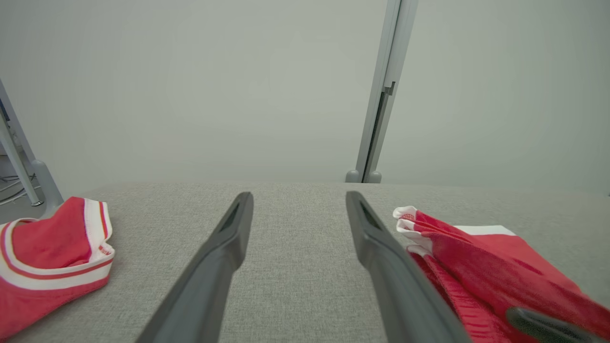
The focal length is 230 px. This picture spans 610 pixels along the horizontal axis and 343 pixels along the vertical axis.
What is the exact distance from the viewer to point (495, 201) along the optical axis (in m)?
0.380

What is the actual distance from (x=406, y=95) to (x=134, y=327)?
71.0cm

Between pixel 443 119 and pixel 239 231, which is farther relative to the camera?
pixel 443 119

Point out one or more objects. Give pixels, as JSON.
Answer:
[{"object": "garment", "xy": [476, 257]}]

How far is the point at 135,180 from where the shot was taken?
71.9 centimetres

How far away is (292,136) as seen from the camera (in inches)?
26.81

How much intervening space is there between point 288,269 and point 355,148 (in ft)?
1.804

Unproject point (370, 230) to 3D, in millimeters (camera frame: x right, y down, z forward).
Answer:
(23, 17, 82)

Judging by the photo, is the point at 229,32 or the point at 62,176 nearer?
the point at 229,32

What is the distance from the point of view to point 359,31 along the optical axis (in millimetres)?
559

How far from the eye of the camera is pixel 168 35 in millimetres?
538

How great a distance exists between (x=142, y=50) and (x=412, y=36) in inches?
26.09

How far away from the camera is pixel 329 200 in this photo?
0.349 m

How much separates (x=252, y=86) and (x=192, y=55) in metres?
0.158

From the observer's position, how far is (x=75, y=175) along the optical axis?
0.699m

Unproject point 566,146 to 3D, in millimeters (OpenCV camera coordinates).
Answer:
(860, -116, 724)

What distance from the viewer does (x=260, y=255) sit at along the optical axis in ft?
0.782

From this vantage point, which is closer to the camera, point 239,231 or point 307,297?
point 239,231
